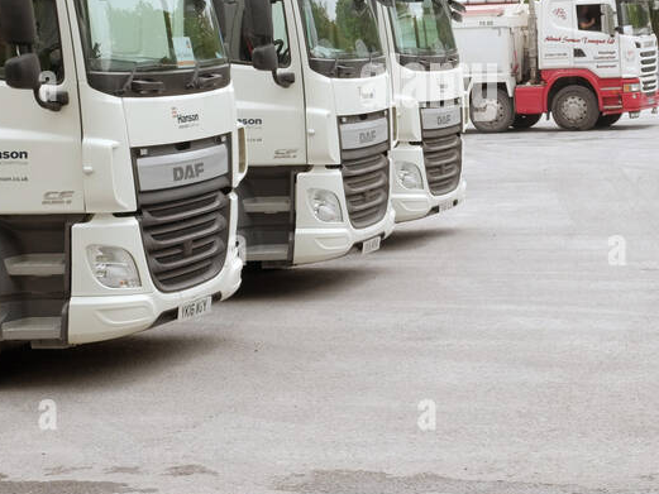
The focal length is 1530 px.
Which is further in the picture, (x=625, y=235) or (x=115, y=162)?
(x=625, y=235)

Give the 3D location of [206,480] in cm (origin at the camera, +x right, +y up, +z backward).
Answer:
(-57, -109, -730)

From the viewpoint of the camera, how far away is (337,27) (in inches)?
532

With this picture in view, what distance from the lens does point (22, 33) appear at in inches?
346

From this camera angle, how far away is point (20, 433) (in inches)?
333

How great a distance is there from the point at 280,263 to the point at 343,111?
4.59 ft

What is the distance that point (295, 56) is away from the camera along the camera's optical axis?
13038 mm

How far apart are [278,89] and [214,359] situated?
327 centimetres

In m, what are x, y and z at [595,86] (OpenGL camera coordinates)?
(5.67, 3.43, -32.39)

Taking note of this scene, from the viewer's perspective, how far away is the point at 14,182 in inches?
367

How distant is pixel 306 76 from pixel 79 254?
415 centimetres

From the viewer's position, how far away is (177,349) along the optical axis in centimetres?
1090

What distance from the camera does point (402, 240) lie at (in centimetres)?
1684

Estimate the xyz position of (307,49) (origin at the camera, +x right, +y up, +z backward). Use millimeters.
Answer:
(-185, 1689, -13082)

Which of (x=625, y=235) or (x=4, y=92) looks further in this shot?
(x=625, y=235)

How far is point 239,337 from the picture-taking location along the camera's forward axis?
36.8 ft

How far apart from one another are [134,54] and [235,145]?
1.35 meters

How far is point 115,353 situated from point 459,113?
6.73m

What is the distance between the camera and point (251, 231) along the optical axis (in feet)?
42.8

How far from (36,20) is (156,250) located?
62.2 inches
